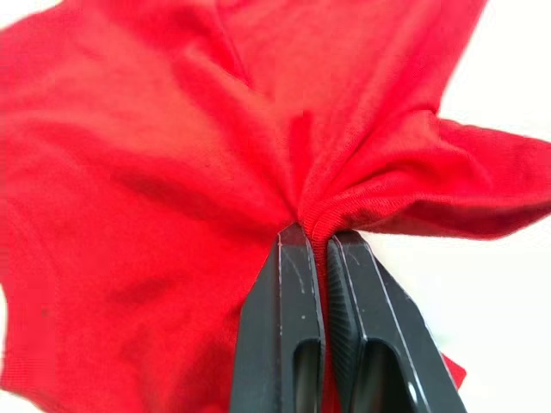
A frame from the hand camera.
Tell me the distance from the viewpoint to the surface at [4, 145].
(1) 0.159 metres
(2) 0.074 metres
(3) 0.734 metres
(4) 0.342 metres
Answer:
1
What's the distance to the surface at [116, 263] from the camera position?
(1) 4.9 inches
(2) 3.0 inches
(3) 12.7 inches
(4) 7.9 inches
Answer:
1
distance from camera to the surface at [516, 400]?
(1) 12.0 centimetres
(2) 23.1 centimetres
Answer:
1
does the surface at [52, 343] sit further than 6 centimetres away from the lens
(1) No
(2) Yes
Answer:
2
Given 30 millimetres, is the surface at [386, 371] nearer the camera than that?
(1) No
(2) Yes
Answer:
1
